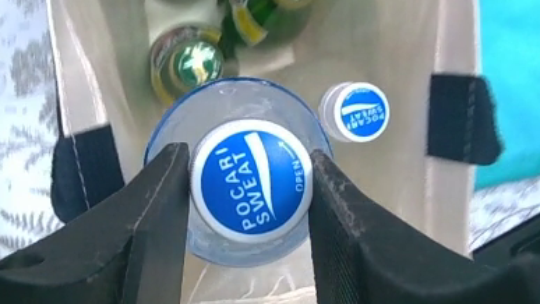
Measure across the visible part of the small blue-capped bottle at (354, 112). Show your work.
True span ≈ 3.0 cm
Edge pixels: (354, 82), (354, 142)
Apparent span = 142 - 82 = 60 px
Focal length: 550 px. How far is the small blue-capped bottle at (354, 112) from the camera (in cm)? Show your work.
Distance from the camera = focal length × true span / apparent span = 550 × 3.0 / 60 = 27.5 cm
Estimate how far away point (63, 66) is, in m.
0.208
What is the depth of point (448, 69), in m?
0.240
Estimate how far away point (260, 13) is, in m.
0.342
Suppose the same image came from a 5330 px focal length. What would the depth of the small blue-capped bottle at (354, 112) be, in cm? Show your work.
Distance from the camera = focal length × true span / apparent span = 5330 × 3.0 / 60 = 266.5 cm
